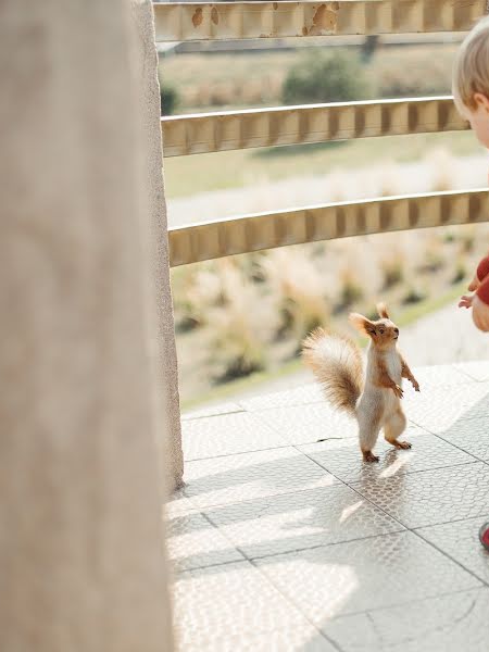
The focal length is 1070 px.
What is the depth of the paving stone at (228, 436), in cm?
372.1
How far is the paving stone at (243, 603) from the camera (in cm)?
245.9
